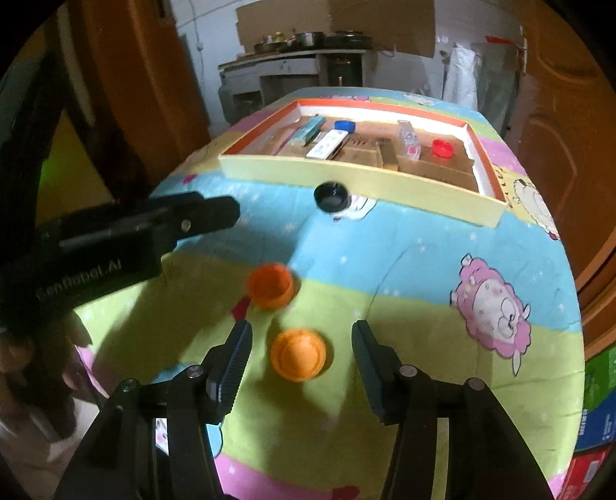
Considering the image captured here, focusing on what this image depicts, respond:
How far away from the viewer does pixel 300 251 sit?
7.09 inches

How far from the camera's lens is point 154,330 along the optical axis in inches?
5.99

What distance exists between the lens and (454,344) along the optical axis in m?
0.12

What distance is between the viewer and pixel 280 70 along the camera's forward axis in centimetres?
131.6

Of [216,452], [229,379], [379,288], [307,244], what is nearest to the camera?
[229,379]

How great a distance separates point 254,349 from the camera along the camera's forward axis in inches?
5.44

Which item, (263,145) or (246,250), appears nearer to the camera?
(246,250)

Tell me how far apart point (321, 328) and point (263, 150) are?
247mm

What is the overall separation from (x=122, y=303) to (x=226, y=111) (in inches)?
95.46

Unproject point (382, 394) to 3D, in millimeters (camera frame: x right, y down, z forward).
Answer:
(27, 44, 68)

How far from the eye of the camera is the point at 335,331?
5.46 inches

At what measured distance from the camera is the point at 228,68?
1387mm

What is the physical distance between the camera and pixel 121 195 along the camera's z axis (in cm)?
25.1

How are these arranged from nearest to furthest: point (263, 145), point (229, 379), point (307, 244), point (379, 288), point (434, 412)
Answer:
point (434, 412) → point (229, 379) → point (379, 288) → point (307, 244) → point (263, 145)

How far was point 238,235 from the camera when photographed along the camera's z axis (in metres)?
0.20

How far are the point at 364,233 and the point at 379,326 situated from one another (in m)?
0.08

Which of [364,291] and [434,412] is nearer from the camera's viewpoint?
[434,412]

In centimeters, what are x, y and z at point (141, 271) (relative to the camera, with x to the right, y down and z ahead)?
(-5.2, 0.3, 6.3)

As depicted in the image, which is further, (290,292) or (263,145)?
(263,145)

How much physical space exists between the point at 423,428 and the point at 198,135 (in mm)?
442

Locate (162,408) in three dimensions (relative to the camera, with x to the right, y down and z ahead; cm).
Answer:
(-5.0, 5.1, 6.1)

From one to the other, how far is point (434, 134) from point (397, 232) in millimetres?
243

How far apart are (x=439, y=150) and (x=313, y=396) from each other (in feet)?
0.96
